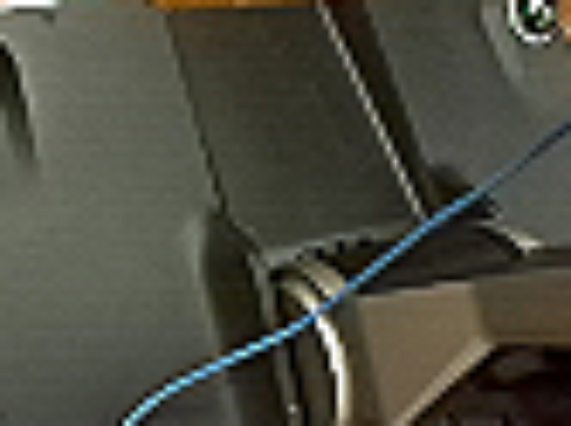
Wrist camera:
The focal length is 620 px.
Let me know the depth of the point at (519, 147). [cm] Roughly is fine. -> roughly 61 cm
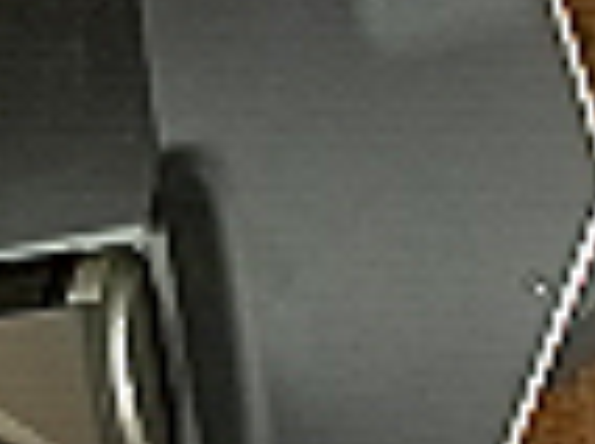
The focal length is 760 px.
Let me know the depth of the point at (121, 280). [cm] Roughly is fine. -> roughly 35 cm
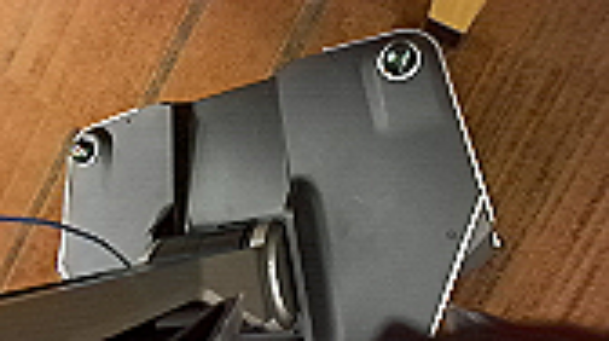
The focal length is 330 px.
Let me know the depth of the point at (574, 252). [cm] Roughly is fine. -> roughly 58 cm
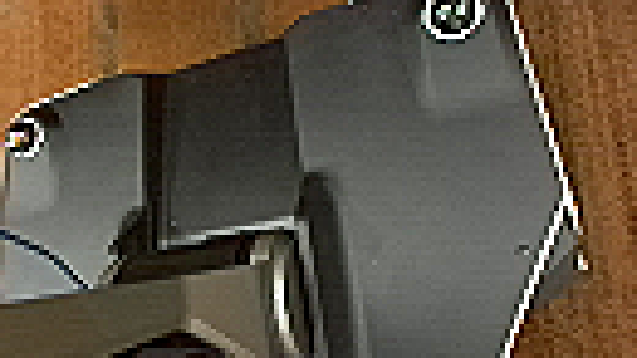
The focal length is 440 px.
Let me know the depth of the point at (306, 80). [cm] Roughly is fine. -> roughly 46 cm
